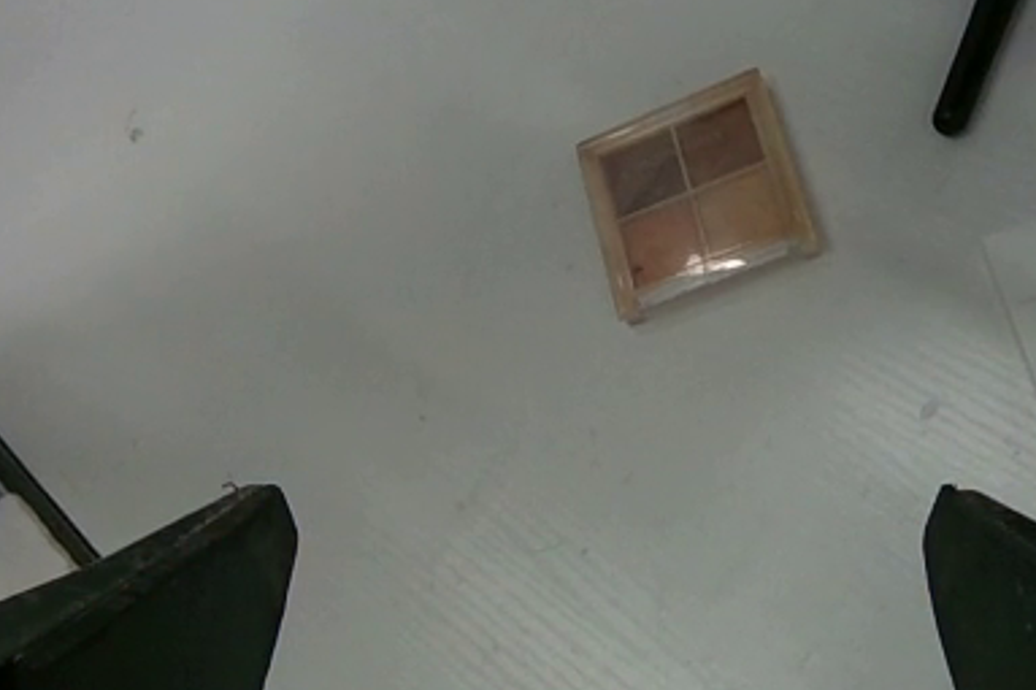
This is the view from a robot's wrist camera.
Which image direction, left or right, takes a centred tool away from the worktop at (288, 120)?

right

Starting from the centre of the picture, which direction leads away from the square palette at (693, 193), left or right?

left

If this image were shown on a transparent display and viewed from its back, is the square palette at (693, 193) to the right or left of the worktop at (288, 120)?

left

